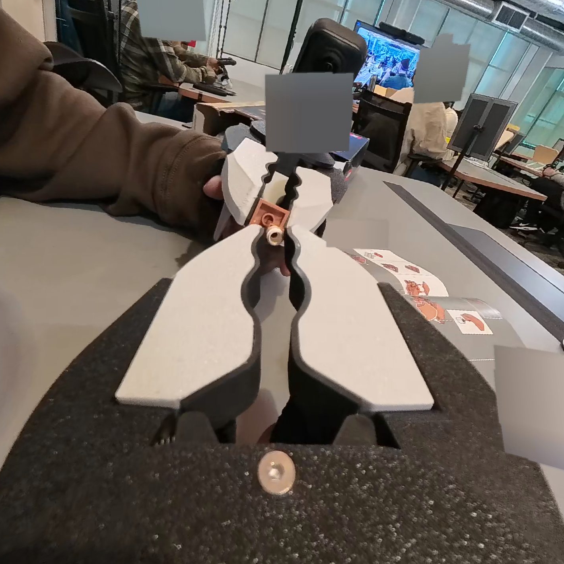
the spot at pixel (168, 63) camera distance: 152cm
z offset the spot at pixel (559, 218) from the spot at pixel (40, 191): 295cm
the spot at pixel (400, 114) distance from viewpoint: 194cm
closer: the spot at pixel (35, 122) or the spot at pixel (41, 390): the spot at pixel (41, 390)
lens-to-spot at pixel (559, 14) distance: 437cm
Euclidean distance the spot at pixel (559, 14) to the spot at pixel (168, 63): 615cm
